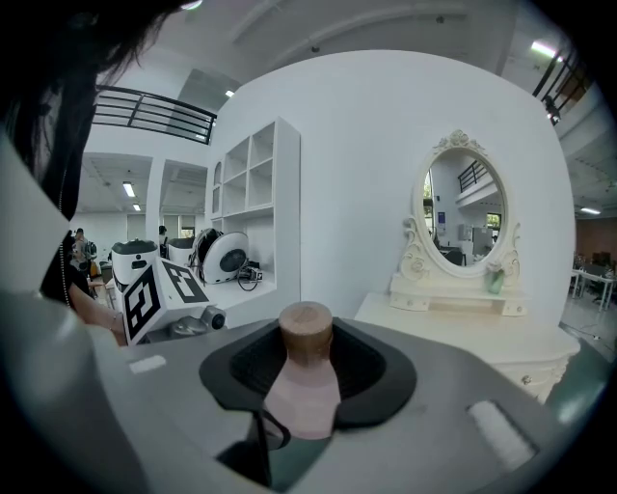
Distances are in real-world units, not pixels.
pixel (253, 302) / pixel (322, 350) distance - 29.7 in.
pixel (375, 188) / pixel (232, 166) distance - 49.0 in.
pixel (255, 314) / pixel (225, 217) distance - 33.3 in.
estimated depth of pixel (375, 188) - 28.3 in.
